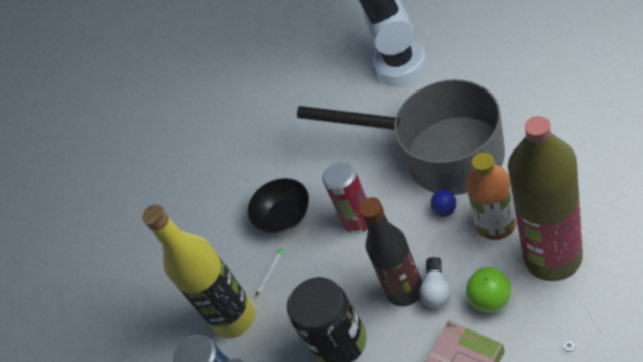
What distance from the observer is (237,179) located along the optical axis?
154.5 cm

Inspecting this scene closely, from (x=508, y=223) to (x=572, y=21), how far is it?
460 millimetres

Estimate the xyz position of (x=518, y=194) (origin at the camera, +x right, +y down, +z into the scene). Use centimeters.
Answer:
(25.7, 1.8, 111.2)

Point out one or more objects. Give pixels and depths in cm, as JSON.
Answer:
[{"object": "box", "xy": [464, 357], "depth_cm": 119.3}, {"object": "bowl", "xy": [278, 205], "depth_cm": 147.7}]

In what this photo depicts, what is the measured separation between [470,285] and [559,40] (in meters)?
0.54

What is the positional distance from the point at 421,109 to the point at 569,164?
41.4 centimetres

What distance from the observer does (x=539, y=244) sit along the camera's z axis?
118.1 centimetres

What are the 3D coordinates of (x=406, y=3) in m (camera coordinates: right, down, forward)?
(0.168, -0.349, 1.690)

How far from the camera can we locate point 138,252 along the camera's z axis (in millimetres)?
1509

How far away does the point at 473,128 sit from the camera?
1457 mm

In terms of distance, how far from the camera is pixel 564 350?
3.898ft

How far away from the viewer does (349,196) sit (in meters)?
1.32

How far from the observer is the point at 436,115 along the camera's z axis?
1474 millimetres

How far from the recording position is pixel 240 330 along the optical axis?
4.408 feet
